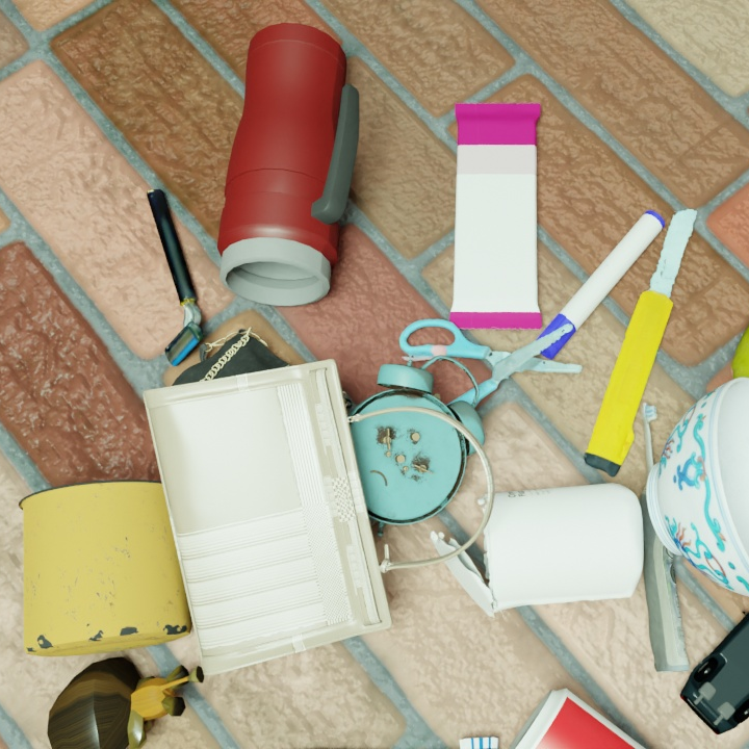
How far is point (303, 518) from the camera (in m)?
0.548
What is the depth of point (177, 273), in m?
0.699
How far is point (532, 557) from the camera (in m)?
0.581
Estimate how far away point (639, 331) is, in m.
0.698
